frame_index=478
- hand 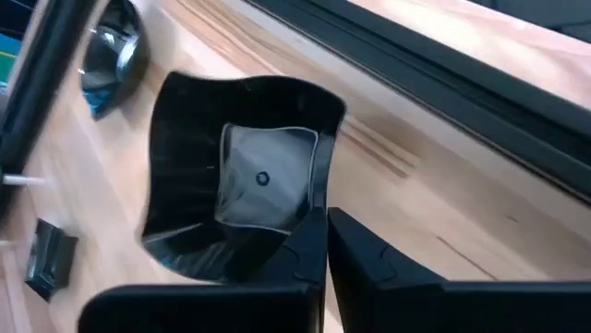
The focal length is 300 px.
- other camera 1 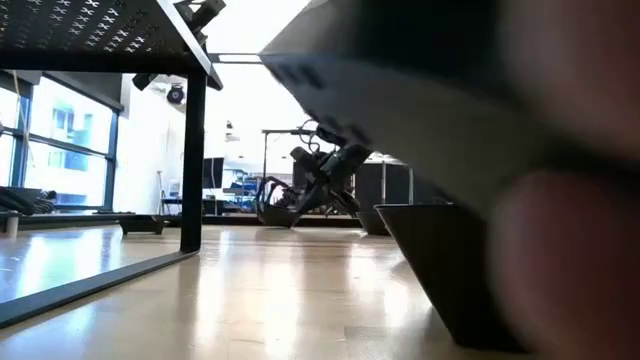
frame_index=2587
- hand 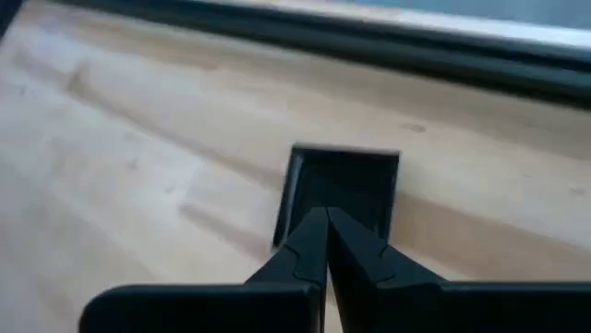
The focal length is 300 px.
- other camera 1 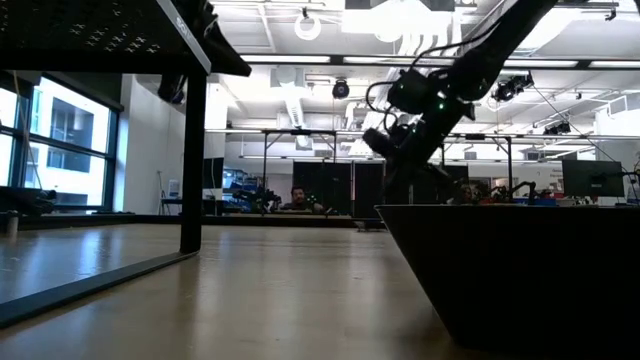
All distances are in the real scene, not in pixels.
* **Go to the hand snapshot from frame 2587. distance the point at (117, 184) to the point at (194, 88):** 4.1 in.
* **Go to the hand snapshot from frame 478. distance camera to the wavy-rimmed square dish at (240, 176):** 5.5 in.
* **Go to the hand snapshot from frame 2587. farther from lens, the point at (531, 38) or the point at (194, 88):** The point at (194, 88).
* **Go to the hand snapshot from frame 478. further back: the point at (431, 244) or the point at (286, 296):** The point at (431, 244).
